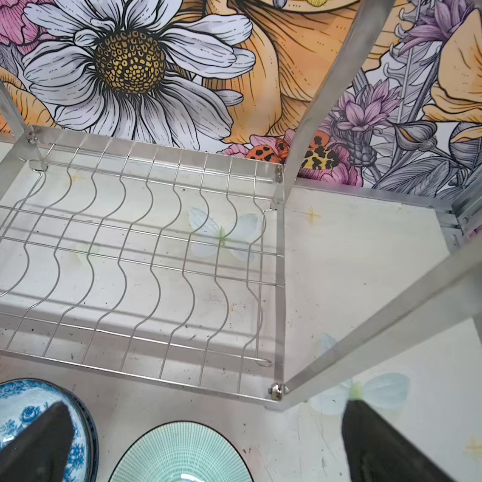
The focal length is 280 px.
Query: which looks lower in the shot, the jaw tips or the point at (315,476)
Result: The point at (315,476).
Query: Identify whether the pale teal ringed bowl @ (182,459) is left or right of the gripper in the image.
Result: Left.
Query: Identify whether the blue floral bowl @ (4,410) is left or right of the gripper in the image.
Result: Left.
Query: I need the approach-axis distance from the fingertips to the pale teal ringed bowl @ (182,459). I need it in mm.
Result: 76 millimeters.
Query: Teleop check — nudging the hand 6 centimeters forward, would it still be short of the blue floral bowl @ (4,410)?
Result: Yes.
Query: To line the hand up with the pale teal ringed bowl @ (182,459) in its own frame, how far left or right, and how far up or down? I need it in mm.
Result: Left: 18 millimeters, down: 156 millimeters.
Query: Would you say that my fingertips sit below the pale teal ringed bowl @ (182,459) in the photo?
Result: No.
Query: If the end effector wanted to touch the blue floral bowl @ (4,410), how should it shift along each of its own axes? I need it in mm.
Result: Left: 169 millimeters, down: 129 millimeters, forward: 99 millimeters.
